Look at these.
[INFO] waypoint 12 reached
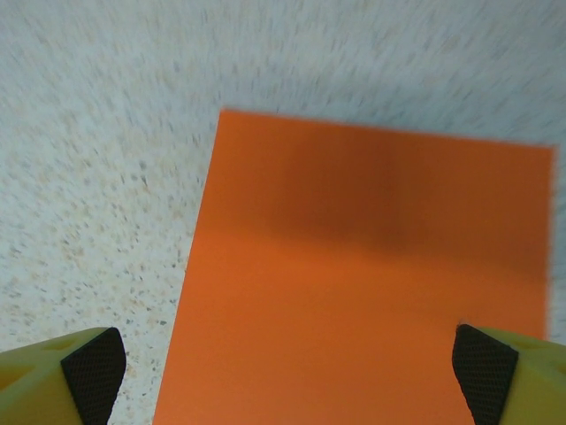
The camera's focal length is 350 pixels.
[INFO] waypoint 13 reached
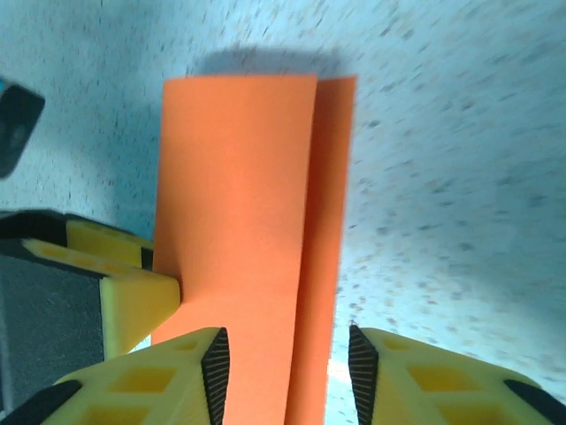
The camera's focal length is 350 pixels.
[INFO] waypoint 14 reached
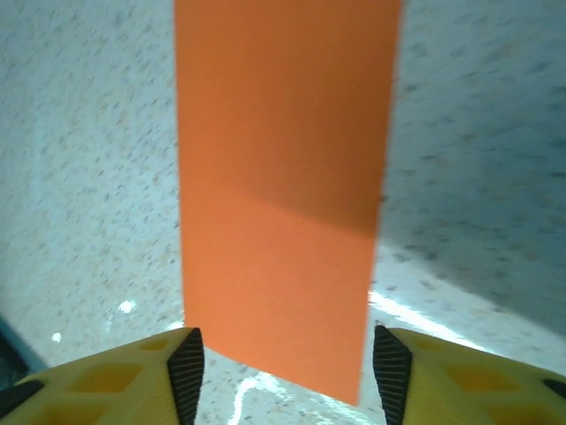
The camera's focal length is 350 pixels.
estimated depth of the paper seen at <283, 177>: 13.5 cm
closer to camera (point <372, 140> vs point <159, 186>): point <372, 140>
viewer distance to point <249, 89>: 13.6 cm
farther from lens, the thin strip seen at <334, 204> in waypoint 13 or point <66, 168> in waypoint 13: point <66, 168> in waypoint 13
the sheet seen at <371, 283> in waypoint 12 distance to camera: 18.4 cm
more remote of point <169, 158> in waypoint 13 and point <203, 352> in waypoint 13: point <169, 158> in waypoint 13
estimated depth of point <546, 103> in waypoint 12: 19.1 cm
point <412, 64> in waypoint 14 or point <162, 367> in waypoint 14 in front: point <162, 367> in waypoint 14
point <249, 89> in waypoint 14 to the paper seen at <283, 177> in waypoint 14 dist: 3.7 cm
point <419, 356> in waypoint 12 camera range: 17.4 cm
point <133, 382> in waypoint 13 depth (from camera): 7.0 cm
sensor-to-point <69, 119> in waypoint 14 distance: 20.7 cm
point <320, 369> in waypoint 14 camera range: 14.5 cm
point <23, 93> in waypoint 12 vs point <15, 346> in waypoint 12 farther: point <23, 93> in waypoint 12
